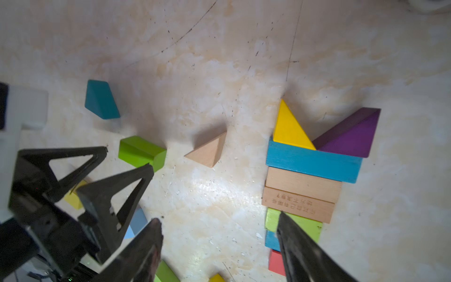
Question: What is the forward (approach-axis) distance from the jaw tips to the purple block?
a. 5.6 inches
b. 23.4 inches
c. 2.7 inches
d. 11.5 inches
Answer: c.

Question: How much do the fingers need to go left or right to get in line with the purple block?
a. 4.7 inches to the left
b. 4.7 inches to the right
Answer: b.

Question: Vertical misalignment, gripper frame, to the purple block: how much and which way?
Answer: 0.8 inches up

